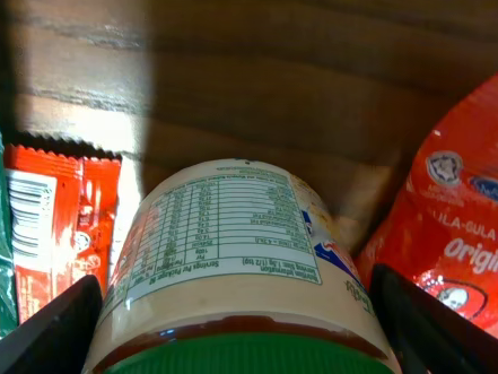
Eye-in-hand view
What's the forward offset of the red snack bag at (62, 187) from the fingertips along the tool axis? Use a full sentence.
The fingertips would draw level with the red snack bag at (62, 187) after a forward move of 1.0 inches.

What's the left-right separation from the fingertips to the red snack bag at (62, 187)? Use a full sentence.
The TCP must translate sideways to align with the red snack bag at (62, 187), by 2.0 inches left.

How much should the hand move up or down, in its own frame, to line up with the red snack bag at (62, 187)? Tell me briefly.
Shift 0.8 inches up.

